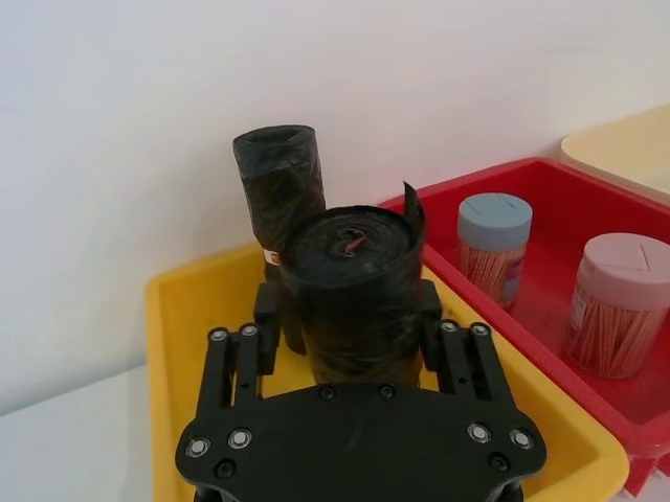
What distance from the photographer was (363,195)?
33.0cm

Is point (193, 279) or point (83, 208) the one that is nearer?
point (83, 208)

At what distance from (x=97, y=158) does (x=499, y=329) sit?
9.84 inches

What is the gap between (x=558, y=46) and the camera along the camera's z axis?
356 millimetres

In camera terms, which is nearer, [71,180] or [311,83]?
[71,180]

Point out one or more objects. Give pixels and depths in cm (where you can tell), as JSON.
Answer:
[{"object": "garbage bag", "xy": [352, 256]}, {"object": "yellow bin", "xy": [173, 314], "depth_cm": 30.4}]

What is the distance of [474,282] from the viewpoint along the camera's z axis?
0.32 m

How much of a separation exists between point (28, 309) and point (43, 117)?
0.13 meters

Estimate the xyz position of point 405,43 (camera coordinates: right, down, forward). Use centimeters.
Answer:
(5.1, -14.9, 29.1)

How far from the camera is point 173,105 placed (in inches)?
9.59

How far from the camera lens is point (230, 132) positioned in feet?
0.87

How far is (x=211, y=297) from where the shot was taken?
1.046ft

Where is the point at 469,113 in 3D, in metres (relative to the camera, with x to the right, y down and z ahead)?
(0.114, -0.117, 0.344)

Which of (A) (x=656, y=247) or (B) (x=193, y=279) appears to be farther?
(B) (x=193, y=279)

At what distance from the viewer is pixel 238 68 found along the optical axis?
249 millimetres

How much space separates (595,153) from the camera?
41.9 centimetres

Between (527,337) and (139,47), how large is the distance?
0.26 metres

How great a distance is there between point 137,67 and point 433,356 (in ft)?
0.71
